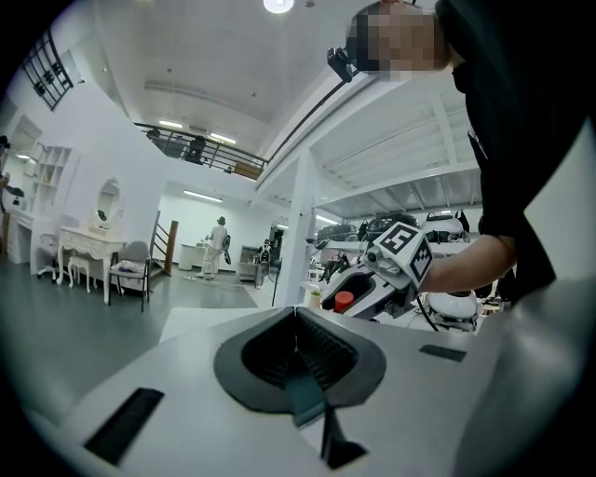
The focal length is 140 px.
How far into the scene is the point at (300, 119), counting from the camera? Give it in metres. Number only.
Answer:
3.30
Please compute the straight-line distance between the point at (345, 226) and the point at (214, 119). Give it in metres. Number only.
Answer:
6.78
Looking at this photo, what's the depth of the point at (358, 146)? Give it in metres. Number only.
Answer:
1.67
How far is the point at (345, 226) from where the picture was taken? Give it in metres. Number only.
Answer:
1.35
Give the depth of the point at (287, 120) relative to the camera. Give it in metres. Number only.
Answer:
3.67
